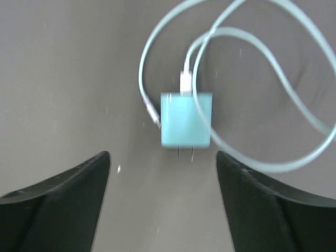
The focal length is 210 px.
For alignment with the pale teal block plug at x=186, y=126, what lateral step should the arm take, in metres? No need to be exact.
Right by 0.02 m.

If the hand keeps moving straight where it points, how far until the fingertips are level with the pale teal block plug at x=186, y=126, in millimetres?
Approx. 27 mm.

